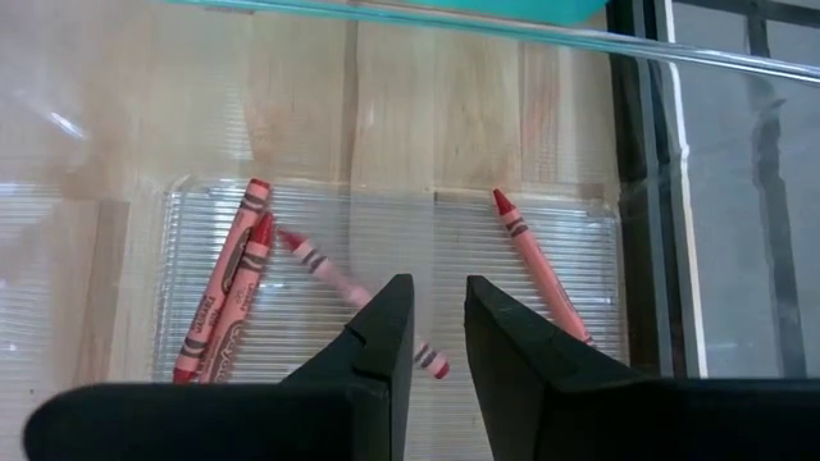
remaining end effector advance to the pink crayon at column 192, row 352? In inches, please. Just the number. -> 1.5
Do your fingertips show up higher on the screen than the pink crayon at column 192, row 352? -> yes
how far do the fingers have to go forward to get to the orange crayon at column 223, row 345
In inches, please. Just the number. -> 1.7
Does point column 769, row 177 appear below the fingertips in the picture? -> no
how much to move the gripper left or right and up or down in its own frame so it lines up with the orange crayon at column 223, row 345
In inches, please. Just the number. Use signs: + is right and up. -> -3.3, -1.9
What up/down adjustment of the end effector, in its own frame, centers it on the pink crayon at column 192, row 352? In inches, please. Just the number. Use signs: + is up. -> -1.9
